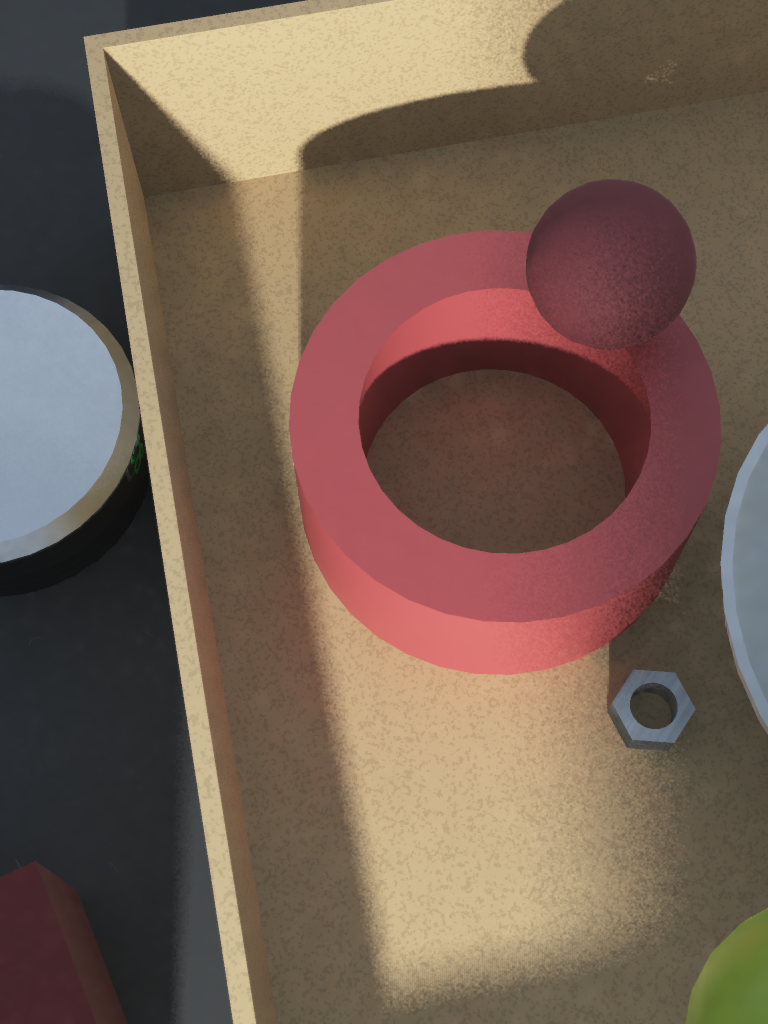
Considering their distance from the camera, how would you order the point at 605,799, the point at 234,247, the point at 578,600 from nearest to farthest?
1. the point at 578,600
2. the point at 605,799
3. the point at 234,247

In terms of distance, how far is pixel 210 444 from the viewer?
0.448 m

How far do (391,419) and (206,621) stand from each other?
3.50 inches

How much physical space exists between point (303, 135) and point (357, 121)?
1.7cm

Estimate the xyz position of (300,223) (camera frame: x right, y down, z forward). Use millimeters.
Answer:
(-26, -90, 476)

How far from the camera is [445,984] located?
392 mm

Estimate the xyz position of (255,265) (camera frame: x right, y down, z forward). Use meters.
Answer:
(-0.039, -0.076, 0.470)

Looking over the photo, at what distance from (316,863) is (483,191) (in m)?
0.213

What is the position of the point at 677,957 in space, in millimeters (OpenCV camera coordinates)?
(75, 115, 394)

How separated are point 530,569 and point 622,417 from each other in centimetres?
7.0

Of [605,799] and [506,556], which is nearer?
[506,556]

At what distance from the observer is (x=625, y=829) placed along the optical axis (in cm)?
40.6

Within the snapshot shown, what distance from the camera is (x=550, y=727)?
41.7 centimetres

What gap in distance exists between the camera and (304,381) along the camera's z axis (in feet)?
1.320

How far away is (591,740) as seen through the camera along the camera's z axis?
16.35 inches

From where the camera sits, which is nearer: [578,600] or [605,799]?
[578,600]

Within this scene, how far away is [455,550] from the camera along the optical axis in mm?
385

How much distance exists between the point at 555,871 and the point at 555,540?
93 mm

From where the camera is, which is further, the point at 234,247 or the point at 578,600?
the point at 234,247

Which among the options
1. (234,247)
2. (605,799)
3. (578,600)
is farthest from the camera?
(234,247)

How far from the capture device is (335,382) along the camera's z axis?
1.319 ft

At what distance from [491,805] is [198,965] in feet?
0.285

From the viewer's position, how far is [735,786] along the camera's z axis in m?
0.410
